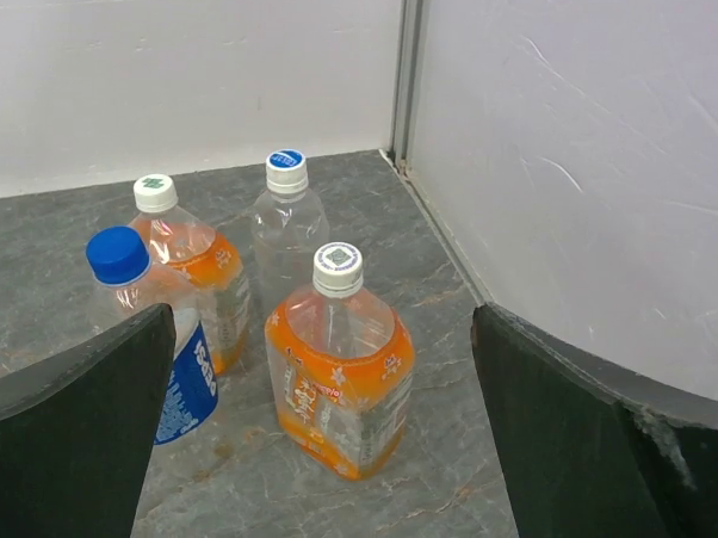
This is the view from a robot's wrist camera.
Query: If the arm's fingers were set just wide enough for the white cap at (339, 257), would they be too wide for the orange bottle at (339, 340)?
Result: No
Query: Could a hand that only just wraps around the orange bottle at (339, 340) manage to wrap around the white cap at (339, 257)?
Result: Yes
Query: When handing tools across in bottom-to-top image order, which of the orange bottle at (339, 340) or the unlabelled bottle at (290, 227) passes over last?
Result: The unlabelled bottle
